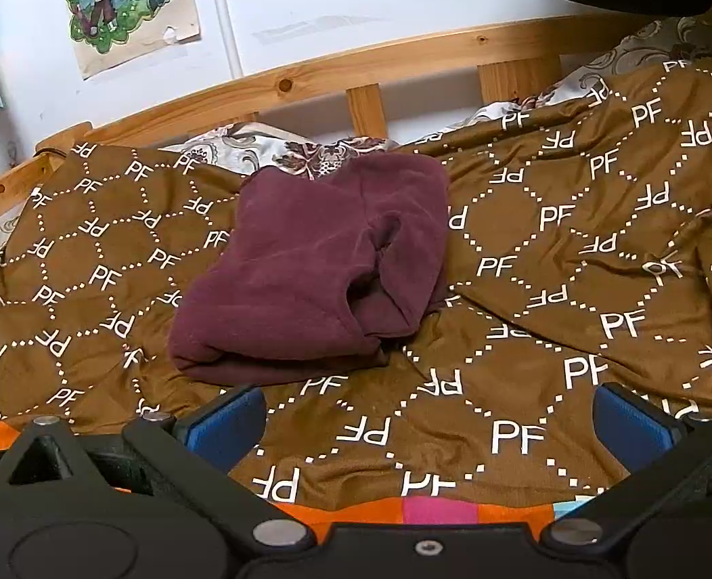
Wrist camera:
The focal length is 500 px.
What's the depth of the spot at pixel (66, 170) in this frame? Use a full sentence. Seen from the camera, the spot at pixel (66, 170) lies at a depth of 59 cm.
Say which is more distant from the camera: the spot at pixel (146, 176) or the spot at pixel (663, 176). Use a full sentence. Comparing how far the spot at pixel (146, 176) and the spot at pixel (663, 176) are from the camera, the farther is the spot at pixel (146, 176).
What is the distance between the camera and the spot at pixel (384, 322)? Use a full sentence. The spot at pixel (384, 322) is at a depth of 36 cm.
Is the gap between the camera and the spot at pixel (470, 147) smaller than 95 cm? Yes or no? yes
